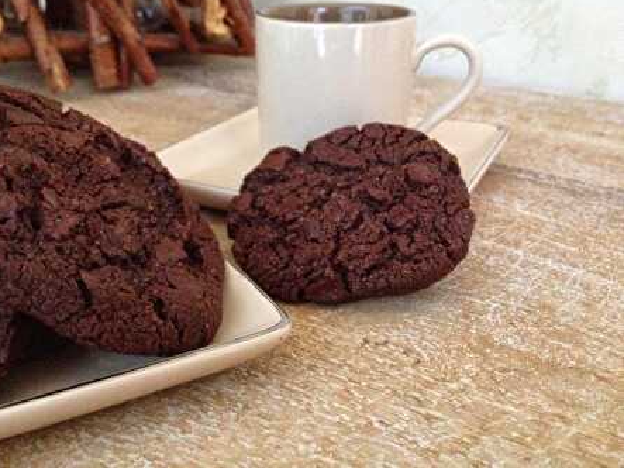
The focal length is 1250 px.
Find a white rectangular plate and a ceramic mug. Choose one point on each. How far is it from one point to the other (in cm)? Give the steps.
White rectangular plate: pixel (242, 151), depth ≈ 54.0 cm
Ceramic mug: pixel (344, 68), depth ≈ 49.4 cm
Gap in the image plane ≈ 5.2 cm
Depth gap = 54.0 - 49.4 = 4.6 cm
Total distance = sqrt(gap in the image plane^2 + depth gap^2) = sqrt(5.2^2 + 4.6^2) = 6.9 cm
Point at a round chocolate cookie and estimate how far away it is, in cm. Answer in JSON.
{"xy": [352, 216], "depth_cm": 42.9}
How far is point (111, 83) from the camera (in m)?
0.668
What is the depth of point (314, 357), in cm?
40.3
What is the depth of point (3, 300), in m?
0.362
